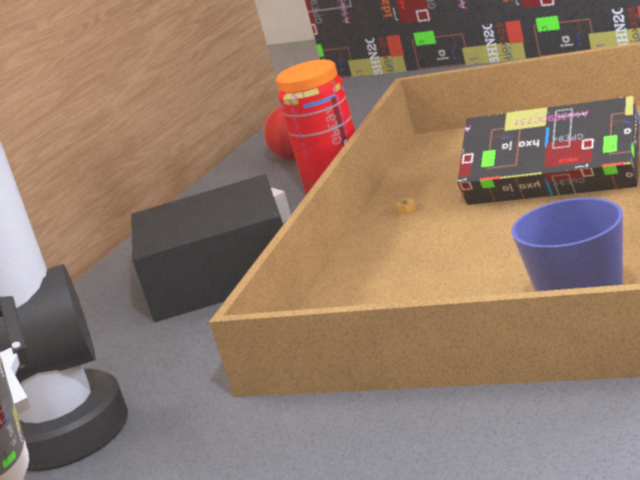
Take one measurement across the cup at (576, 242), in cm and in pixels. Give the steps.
Real size ~ 8.3 cm
Endpoints: (517, 247), (622, 239)
Apparent size = sqrt((622 - 517)**2 + (247 - 239)**2) = 105 px
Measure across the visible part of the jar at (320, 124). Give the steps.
Real size ~ 7.3 cm
Endpoints: (288, 133), (350, 116)
Apparent size = sqrt((350 - 288)**2 + (133 - 116)**2) = 64 px
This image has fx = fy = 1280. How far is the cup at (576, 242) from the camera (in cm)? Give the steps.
Depth = focal length * real size / apparent size = 1280 * 8.3 / 105 = 101.2 cm
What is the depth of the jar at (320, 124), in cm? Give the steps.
Depth = focal length * real size / apparent size = 1280 * 7.3 / 64 = 146.0 cm
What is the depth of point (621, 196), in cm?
127.2
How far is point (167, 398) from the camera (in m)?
1.136
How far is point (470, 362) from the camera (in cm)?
101.5
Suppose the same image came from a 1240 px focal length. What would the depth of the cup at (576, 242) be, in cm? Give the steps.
Depth = focal length * real size / apparent size = 1240 * 8.3 / 105 = 98.0 cm
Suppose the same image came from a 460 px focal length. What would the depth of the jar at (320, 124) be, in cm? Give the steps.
Depth = focal length * real size / apparent size = 460 * 7.3 / 64 = 52.5 cm
